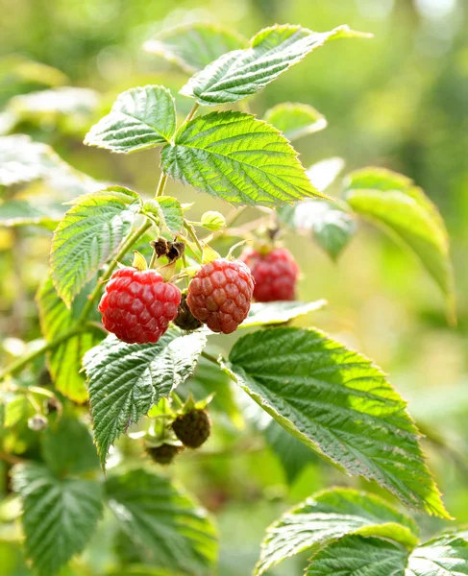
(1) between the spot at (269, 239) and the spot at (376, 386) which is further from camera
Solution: Looks like the spot at (269, 239).
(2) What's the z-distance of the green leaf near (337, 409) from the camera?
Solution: Its depth is about 0.27 metres.
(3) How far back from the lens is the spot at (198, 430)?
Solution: The camera is 0.28 metres from the spot at (198, 430).
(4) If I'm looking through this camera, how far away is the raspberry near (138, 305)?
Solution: Close to 0.24 metres.
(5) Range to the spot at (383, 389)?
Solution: Roughly 0.27 metres from the viewpoint.
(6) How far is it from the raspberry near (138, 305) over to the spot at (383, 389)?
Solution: Around 0.07 metres, point to point.
